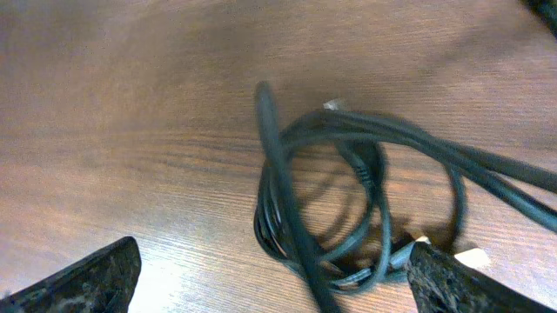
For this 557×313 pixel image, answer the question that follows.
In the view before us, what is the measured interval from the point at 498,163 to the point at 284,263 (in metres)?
0.154

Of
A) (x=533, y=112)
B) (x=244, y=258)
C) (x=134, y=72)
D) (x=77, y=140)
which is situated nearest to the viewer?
(x=533, y=112)

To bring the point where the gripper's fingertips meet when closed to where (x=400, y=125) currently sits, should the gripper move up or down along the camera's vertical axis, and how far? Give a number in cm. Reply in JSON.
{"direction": "up", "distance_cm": 5.5}

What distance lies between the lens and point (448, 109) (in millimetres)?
182

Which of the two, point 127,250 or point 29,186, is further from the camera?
point 29,186

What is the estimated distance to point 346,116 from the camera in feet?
0.676

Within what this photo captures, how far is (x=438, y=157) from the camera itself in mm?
181

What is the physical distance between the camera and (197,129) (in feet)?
0.862

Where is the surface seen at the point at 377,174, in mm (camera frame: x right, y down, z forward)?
(69, 13, 193)

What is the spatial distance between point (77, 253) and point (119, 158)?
0.116m

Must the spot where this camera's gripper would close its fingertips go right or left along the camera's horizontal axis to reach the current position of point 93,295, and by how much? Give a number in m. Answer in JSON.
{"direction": "left", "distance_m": 0.046}

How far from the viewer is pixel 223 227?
238mm

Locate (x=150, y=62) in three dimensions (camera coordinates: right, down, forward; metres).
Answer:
(-0.135, -0.100, 0.301)

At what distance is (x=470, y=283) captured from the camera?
0.220 feet

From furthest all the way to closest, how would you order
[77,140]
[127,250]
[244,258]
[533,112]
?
[77,140], [244,258], [533,112], [127,250]

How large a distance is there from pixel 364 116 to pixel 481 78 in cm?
7.5

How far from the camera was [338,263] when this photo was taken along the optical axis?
19.7 cm

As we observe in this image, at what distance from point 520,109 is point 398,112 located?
6.7 cm

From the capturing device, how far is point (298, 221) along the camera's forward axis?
0.208m

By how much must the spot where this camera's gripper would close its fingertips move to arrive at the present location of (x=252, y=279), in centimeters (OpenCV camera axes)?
(-1.8, 6.3, 12.6)

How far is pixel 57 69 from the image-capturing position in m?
0.372

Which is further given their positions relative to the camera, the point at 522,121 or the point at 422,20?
the point at 422,20

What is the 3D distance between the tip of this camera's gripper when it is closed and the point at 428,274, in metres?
0.047

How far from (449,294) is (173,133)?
0.254 meters

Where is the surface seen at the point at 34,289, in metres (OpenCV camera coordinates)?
(-0.053, 0.030, 0.062)

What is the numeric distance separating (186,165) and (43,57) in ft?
1.013

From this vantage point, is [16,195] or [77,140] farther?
[16,195]
